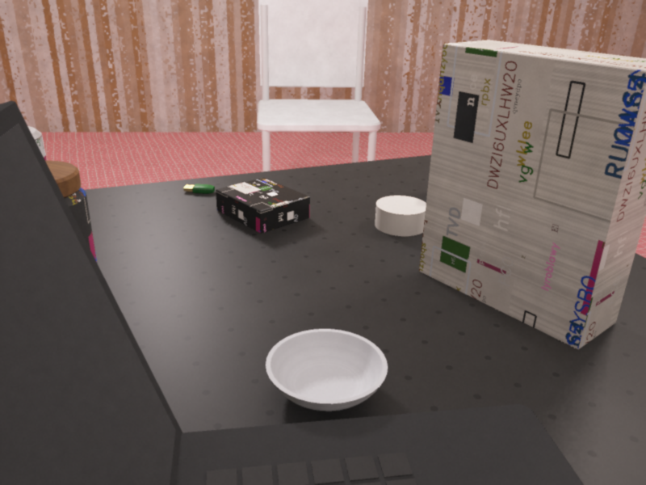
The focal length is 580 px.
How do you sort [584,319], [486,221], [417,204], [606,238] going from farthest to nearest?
1. [417,204]
2. [486,221]
3. [584,319]
4. [606,238]

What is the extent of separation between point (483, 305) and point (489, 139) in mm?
144

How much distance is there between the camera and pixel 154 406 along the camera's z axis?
1.021 feet

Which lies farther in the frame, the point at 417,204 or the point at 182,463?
the point at 417,204

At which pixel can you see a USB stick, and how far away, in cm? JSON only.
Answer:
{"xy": [199, 188], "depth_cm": 73.6}

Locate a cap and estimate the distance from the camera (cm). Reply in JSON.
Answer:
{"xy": [400, 215], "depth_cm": 62.7}

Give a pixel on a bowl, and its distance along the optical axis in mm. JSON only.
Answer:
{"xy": [326, 369], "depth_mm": 415}

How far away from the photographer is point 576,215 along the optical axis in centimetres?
42.3

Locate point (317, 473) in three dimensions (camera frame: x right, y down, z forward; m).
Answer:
(-0.003, 0.125, 0.317)

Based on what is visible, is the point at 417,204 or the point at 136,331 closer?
the point at 136,331

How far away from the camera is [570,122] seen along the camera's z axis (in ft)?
1.34

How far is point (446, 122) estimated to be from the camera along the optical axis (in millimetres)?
492

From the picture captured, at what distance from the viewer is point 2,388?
0.18m

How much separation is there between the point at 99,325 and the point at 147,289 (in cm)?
25.2

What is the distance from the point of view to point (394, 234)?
2.090ft

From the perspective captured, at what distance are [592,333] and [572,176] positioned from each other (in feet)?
0.42

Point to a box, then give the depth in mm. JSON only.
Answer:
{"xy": [538, 183], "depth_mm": 440}

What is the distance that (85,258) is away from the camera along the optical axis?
0.28m

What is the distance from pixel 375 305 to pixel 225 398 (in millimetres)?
166

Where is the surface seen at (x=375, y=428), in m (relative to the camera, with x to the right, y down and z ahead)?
(0.031, 0.112, 0.351)

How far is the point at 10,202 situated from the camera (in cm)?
22.3
